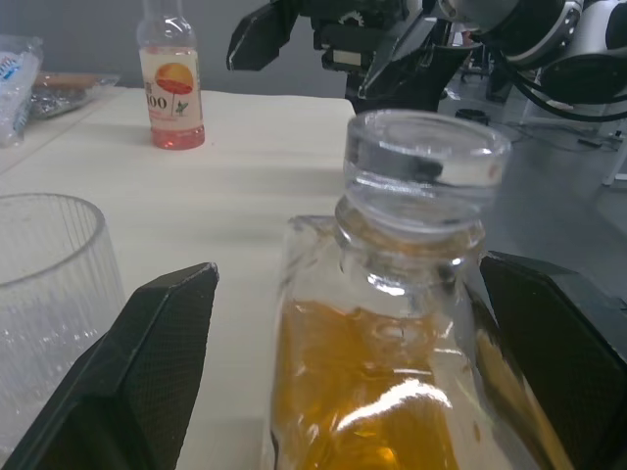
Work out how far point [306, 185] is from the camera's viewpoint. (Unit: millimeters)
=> 395mm
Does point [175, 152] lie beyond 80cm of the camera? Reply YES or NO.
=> NO
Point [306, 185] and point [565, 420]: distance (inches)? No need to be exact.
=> 13in
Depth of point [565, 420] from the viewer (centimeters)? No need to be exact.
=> 7cm
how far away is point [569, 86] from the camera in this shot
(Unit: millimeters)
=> 305mm
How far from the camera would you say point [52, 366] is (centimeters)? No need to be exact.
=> 14cm
